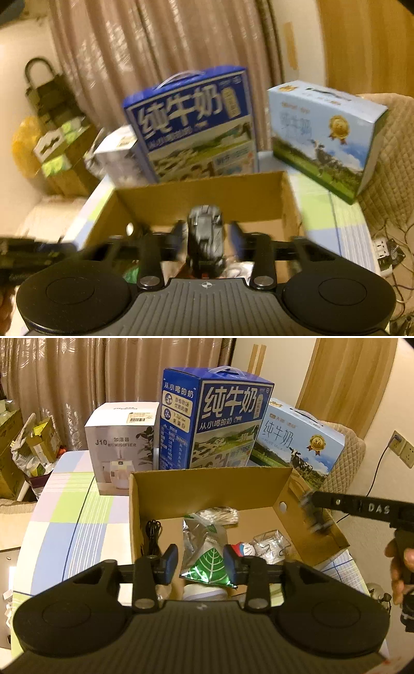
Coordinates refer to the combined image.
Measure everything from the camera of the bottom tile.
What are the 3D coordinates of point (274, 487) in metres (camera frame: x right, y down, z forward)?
(0.165, -0.033, 0.416)

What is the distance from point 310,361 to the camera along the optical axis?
1.397 ft

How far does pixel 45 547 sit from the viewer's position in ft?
0.950

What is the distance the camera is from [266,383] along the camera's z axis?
323 mm

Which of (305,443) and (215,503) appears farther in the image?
(305,443)

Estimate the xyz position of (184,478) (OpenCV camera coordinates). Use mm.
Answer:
(-30, -41, 325)

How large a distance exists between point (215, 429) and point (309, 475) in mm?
348

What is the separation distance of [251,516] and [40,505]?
52.3 centimetres

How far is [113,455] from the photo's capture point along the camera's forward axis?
1.115 feet

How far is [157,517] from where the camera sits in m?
0.386

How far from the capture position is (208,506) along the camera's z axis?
1.327 feet

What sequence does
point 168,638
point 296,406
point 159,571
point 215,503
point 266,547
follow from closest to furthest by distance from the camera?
point 168,638, point 159,571, point 266,547, point 215,503, point 296,406

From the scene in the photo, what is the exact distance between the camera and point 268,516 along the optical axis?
1.482 feet

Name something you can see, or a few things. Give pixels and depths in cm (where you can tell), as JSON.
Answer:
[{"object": "black cable", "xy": [154, 537]}, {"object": "green leaf-print foil packet", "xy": [209, 568], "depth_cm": 26.0}, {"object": "white humidifier carton", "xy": [122, 449], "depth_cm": 33.4}, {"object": "open cardboard box", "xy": [207, 491], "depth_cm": 36.5}, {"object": "tall dark blue milk case", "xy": [215, 423], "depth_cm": 30.7}, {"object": "light blue milk case", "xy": [297, 441], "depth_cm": 47.6}]

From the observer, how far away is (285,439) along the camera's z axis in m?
0.499

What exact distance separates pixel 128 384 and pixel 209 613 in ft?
4.626

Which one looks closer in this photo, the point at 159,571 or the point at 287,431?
the point at 159,571

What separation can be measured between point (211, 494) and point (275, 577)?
29.2 centimetres
